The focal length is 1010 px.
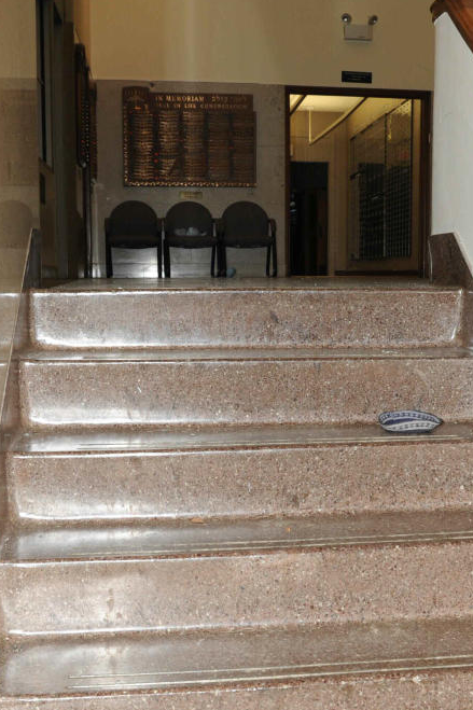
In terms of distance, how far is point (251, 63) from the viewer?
809cm

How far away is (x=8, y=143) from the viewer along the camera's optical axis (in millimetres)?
2889

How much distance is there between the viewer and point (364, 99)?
10.9m

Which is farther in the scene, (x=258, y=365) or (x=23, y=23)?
(x=23, y=23)

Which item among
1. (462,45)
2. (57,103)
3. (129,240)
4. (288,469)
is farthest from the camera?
(129,240)

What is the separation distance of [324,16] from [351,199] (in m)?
4.34

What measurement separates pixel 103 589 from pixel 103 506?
1.06 ft

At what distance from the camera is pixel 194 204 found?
25.3 ft

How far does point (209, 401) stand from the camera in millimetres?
2717

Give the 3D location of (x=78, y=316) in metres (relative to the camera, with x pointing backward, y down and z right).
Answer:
(-3.01, -0.11, -0.46)

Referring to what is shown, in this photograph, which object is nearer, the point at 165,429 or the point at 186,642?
the point at 186,642

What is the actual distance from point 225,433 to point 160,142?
228 inches

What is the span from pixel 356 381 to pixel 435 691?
106 cm

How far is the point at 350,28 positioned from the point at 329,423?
605 cm

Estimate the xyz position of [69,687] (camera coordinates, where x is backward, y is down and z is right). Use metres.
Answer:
(-1.84, 0.61, -0.30)

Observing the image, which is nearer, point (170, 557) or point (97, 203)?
point (170, 557)

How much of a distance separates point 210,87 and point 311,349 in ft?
18.0

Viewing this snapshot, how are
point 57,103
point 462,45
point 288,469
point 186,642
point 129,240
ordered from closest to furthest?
point 186,642, point 288,469, point 462,45, point 57,103, point 129,240

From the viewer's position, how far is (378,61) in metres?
8.21

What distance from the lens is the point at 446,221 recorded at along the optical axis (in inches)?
130

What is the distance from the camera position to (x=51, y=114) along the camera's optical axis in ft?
17.5

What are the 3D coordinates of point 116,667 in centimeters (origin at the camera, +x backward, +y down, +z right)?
(-193, 60, -23)

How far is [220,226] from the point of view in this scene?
25.1 feet
